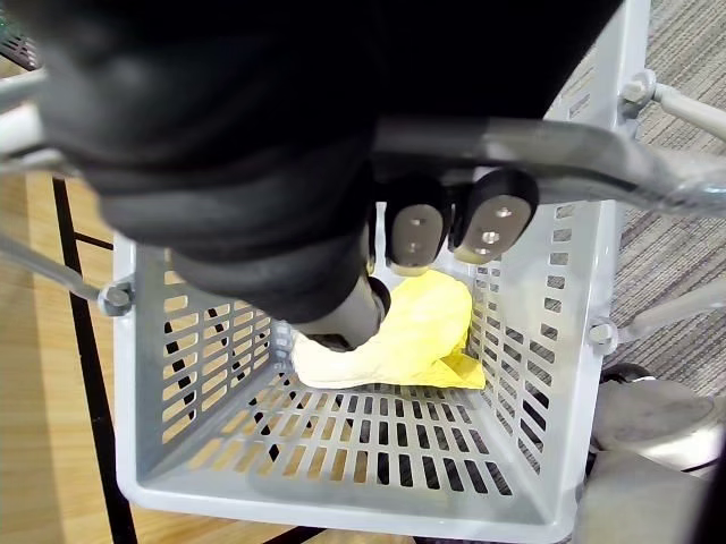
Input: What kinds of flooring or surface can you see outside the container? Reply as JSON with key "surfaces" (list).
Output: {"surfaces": ["light wood-look surface", "grey patterned carpet"]}
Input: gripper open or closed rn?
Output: Looks partly open
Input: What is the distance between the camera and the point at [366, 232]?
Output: approx. 74 millimeters
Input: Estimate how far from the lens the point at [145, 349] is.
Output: approx. 225 millimeters
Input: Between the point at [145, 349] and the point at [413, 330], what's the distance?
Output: approx. 226 millimeters
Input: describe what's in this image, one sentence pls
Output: A dark robot hand or gripper reaches into a light grey slotted plastic basket that has a crumpled yellow item in it.
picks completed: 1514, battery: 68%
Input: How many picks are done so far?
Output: 1514 picks have been completed so far.
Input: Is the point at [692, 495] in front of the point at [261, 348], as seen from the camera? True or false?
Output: true
